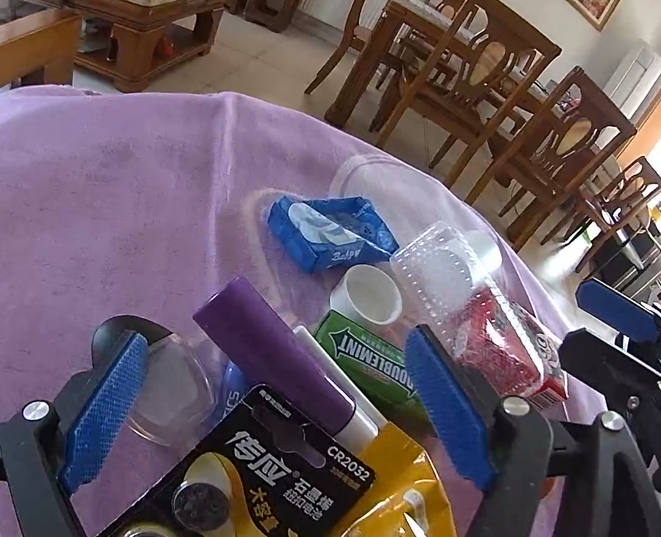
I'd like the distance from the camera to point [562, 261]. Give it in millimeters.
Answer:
I'd say 2320 mm.
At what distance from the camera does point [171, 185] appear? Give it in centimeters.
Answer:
About 17.5 cm from the camera.
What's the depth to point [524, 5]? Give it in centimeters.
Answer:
Somewhere near 228.5 cm.
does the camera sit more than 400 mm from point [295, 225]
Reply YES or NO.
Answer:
NO.
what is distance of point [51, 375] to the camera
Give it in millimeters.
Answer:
Looks like 103 mm.
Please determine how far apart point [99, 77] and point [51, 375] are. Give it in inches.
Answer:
Around 65.4 in, point to point.
